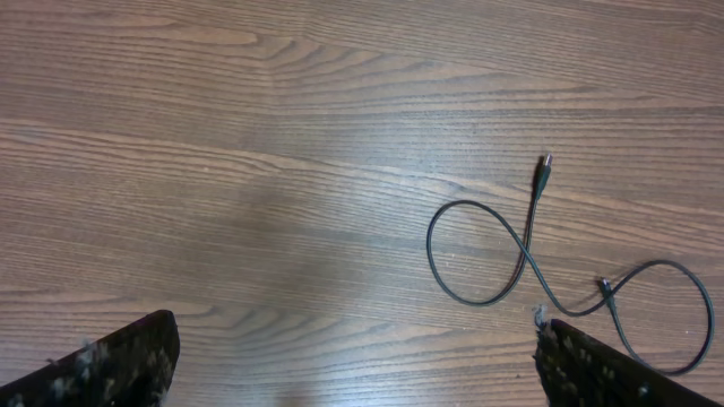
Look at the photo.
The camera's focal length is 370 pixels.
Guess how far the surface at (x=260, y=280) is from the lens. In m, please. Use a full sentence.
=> The z-distance from the camera to the surface at (x=260, y=280) is 0.382m.
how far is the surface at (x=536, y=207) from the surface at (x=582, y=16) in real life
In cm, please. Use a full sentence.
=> From the surface at (x=582, y=16) to the surface at (x=536, y=207) it is 22.1cm.
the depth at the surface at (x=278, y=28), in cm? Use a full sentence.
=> The distance from the camera to the surface at (x=278, y=28) is 38.3cm.
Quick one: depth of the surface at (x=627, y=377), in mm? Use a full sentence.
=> The range from the camera to the surface at (x=627, y=377) is 66mm.
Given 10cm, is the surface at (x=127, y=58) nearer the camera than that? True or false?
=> False.
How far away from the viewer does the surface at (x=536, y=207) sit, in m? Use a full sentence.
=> The z-distance from the camera to the surface at (x=536, y=207) is 0.403m.
